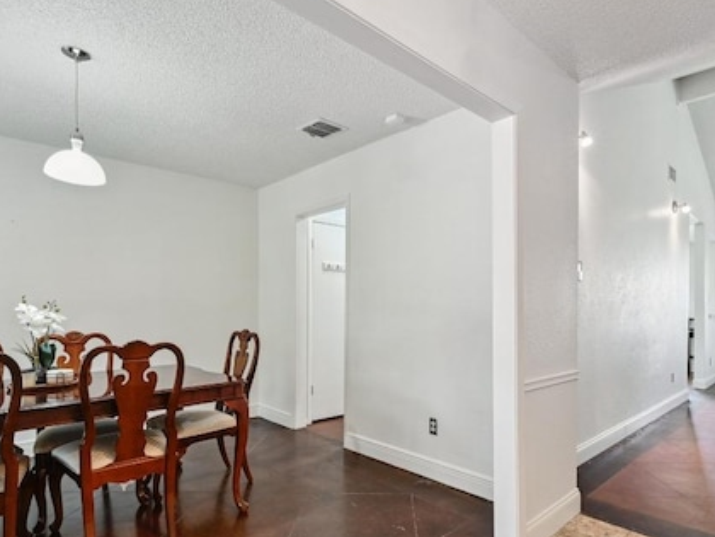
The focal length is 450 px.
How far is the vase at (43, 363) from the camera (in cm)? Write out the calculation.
Edge pixels: (47, 338), (42, 383)
True size ≈ 26.1 cm
Size in pixels = √((47 - 42)² + (383 - 338)²) = 45 px
Distance from the camera = focal length · true size / size in pixels = 450 · 26.1 / 45 = 261.0 cm
